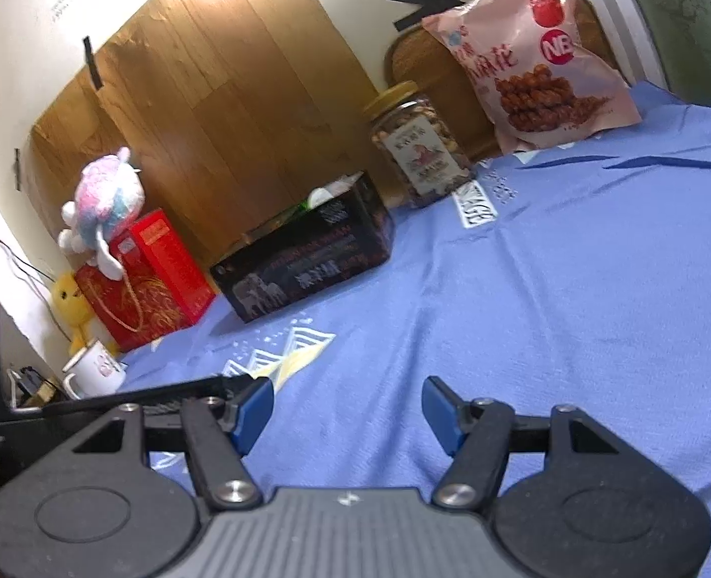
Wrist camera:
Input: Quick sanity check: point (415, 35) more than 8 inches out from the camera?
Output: Yes
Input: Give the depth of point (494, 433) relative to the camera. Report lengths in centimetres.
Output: 7.6 centimetres
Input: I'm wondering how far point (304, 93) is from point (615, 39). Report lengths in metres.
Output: 0.519 metres
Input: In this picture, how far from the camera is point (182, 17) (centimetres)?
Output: 43.9 centimetres
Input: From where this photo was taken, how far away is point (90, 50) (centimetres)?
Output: 46.6 centimetres
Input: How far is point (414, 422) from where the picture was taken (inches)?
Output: 7.7 inches
